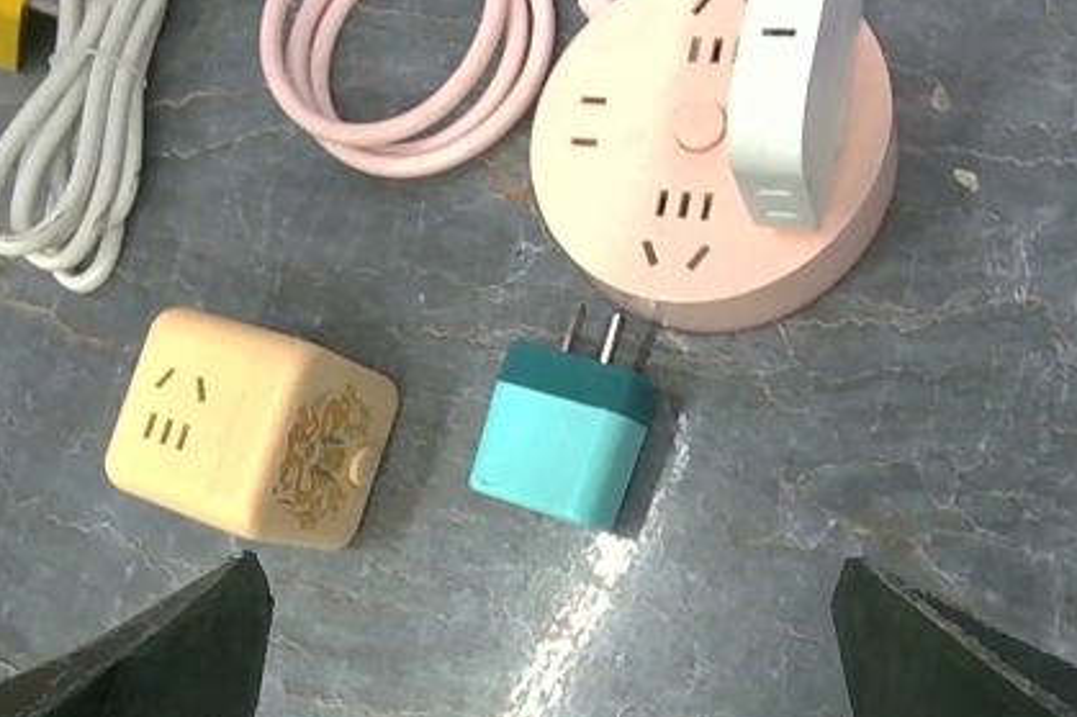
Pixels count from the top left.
- The location of the cream cube socket at column 253, row 433: how do I move the white plug at column 795, row 60 there, using the camera's left/right, up/down and forward/back? Answer in millimetres.
= 132 left, 76 down and 66 forward
- Determine whether the teal plug at column 566, row 422 is down or up from the white plug at column 795, row 60 in the image.
= down
- Is the cream cube socket narrower than a width of 130 millimetres? True or false?
= True.
- Which side of the image would the pink round power strip move toward on its way to the cream cube socket, the left or the right?
= left
- In the wrist camera image, does the cream cube socket need to be moved right or left to be at the teal plug at column 566, row 422?
= right
- With the cream cube socket as the fixed target, is the pink round power strip moved down or up in the image?
= down
